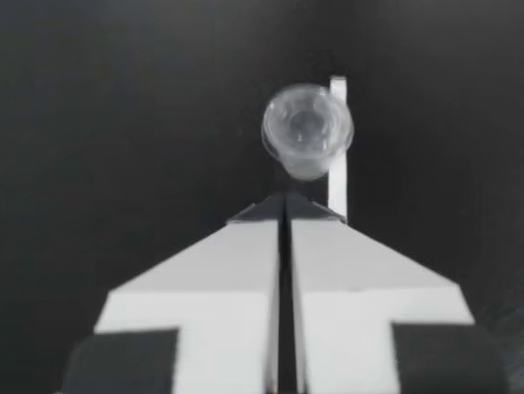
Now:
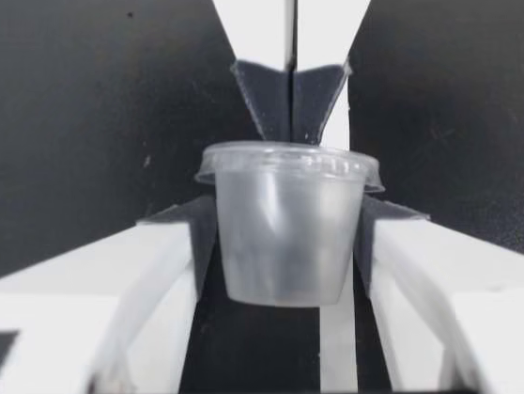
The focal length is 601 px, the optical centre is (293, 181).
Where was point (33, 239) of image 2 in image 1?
[186, 167]
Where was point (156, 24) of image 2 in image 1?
[245, 67]
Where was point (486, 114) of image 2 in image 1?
[417, 113]
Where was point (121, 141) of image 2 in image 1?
[229, 123]
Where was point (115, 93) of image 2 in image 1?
[225, 100]
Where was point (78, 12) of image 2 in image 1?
[204, 60]
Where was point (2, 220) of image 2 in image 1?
[170, 158]
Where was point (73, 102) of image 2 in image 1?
[204, 104]
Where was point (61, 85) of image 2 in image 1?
[197, 95]
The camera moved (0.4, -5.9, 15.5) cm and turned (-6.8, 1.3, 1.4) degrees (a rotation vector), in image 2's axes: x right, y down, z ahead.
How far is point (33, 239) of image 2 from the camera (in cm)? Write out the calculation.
Same point in image 1: (186, 167)
Lens distortion: small
With the camera's turn undone = (186, 167) rotated by (6.8, -1.3, -1.4) degrees = (170, 98)
Parallax in y = 98 - 239 = -141 px
Pixels from centre = 98 - 181 = -83 px
Depth = (focal length * move down - pixels from centre * move ahead) / parallax = (601 * (-5.9) - (-83) * 15.5) / (-141) = (-3545.9 - (-1286.5)) / (-141) = -2259.4 / (-141) = 16.0 cm
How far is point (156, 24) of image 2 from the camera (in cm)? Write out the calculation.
Same point in image 1: (245, 67)
Lens distortion: small
With the camera's turn undone = (245, 67) rotated by (6.8, -1.3, -1.4) degrees = (226, -8)
Parallax in x = 226 - 156 = 70 px
Pixels from centre = 226 - 293 = -67 px
Depth = (focal length * move right - pixels from centre * move ahead) / parallax = (601 * 0.4 - (-67) * 15.5) / 70 = (240.4 - (-1038.5)) / 70 = 1278.9 / 70 = 18.3 cm
